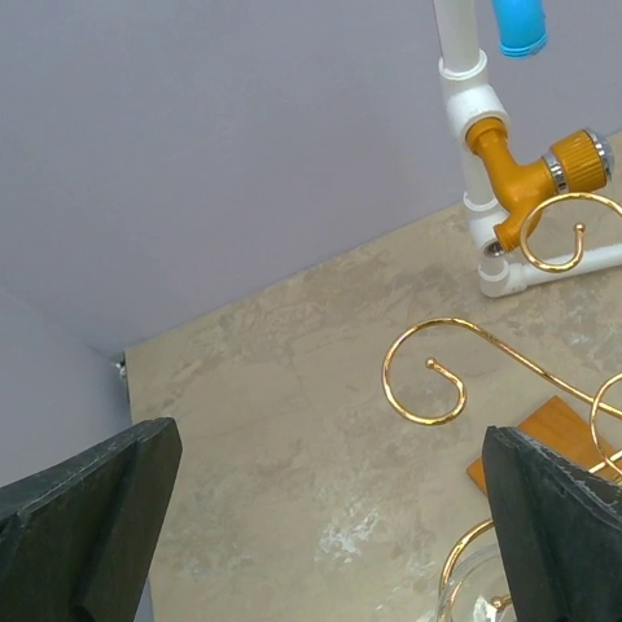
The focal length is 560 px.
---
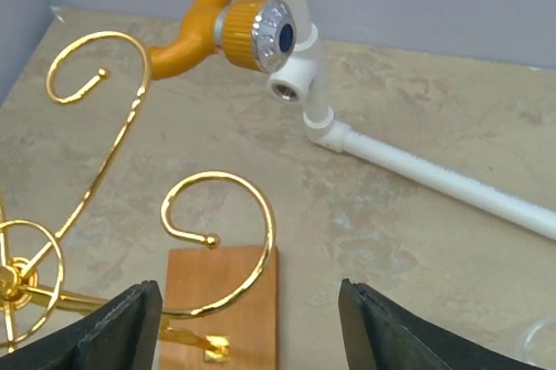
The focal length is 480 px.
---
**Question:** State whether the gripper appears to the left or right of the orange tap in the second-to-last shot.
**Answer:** left

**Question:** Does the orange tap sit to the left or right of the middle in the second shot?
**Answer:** left

